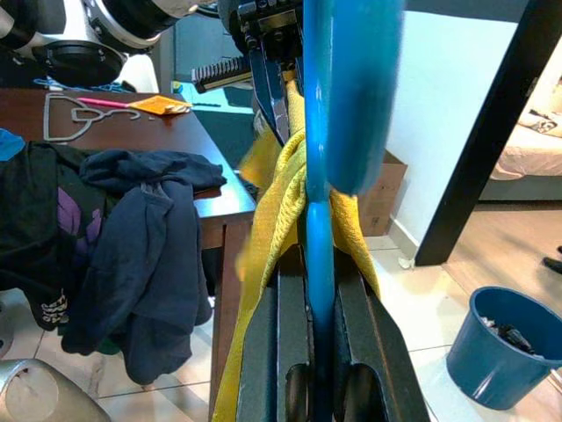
Question: Give an estimate of the distance between pixel 353,396 and the blue bar at 318,229. Give it in cm.
Answer: 3.4

Question: What's the extra depth of the brown table at 124,119 beyond pixel 73,74 (cm)?
Answer: 52.5

Question: For this image, determine the depth of the blue bar at 318,229. Give it in cm.
Answer: 8.1

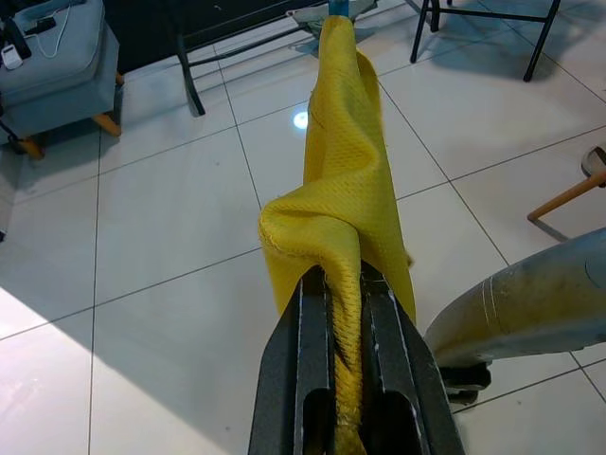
Question: Give an estimate of the distance between pixel 582,293 and the bunched yellow shirt at 341,209. Give it in cm.
Answer: 29.3

Question: What's the extra depth of pixel 501,312 beyond pixel 582,293 (cm)?
Answer: 7.5

Question: For this image, determine the depth of pixel 394,201. Give it in cm.
Answer: 12.0

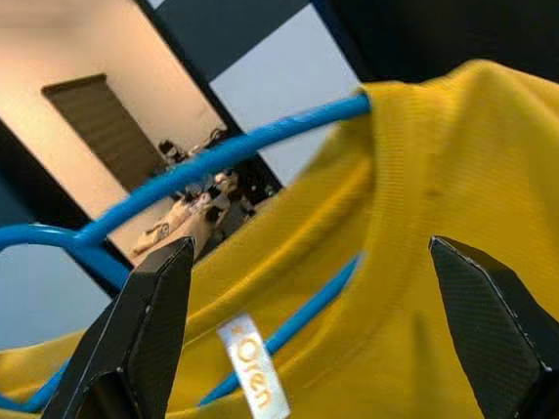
Question: Give an estimate of the distance between pixel 175,265 and pixel 455,278. Give it in cm.
Answer: 6.8

Question: For this image, determine the depth of pixel 324,296. Give it in cm.
Answer: 14.9

